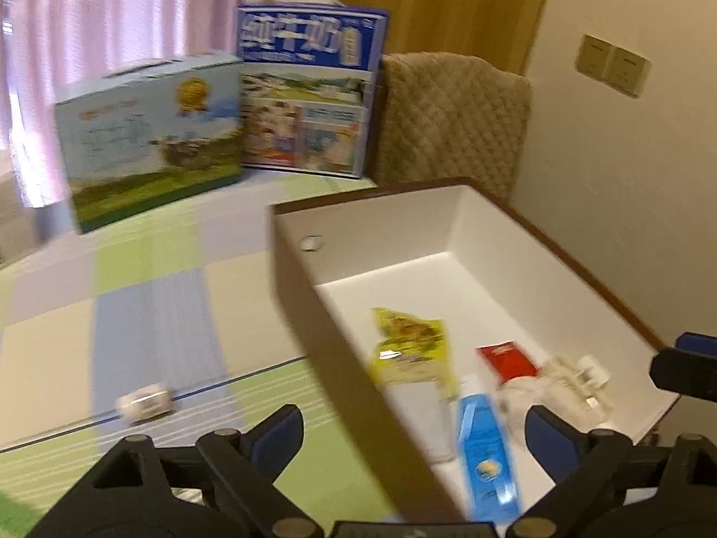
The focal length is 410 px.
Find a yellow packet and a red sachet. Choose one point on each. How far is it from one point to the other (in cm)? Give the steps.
Yellow packet: at (410, 341), depth ≈ 40.4 cm
Red sachet: at (507, 359), depth ≈ 40.5 cm
Offset across the image ≈ 9.9 cm
Depth offset = 40.5 - 40.4 = 0.1 cm
Distance = √(offset across the image² + depth offset²) = √(9.9² + 0.1²) = 9.9 cm
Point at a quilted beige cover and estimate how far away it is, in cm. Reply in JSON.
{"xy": [454, 121], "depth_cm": 78.7}
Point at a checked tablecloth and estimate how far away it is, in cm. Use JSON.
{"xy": [152, 303], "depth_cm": 39.2}
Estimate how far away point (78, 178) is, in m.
0.385
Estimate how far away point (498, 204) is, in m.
0.453
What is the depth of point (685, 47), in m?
0.523
